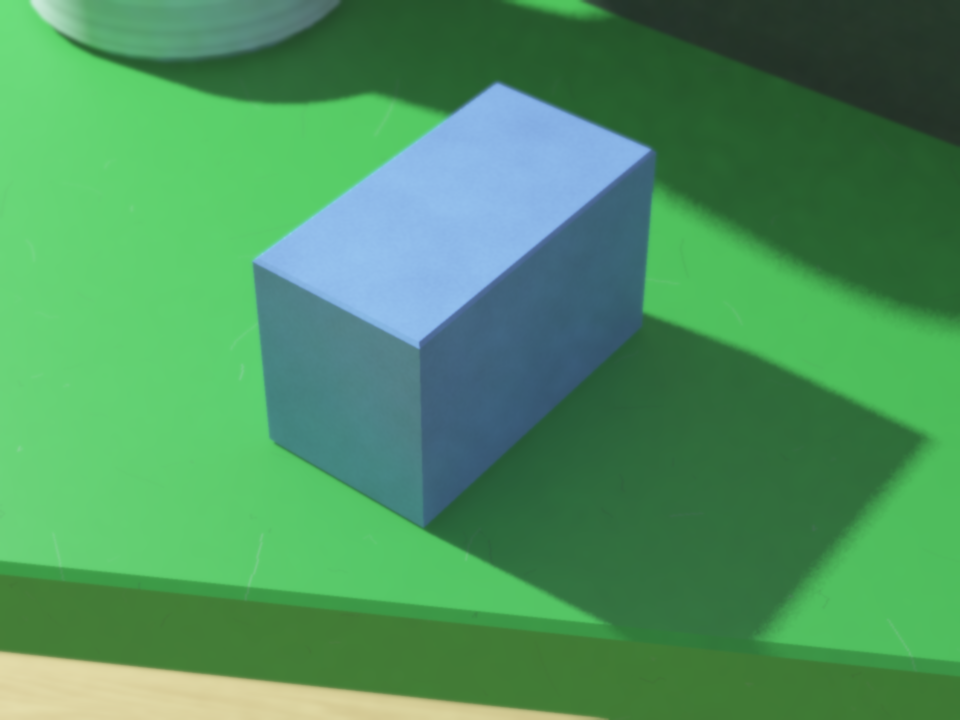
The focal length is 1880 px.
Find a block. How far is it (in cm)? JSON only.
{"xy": [454, 298], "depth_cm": 37.2}
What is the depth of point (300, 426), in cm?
40.4
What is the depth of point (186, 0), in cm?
51.2
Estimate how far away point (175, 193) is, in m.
0.483
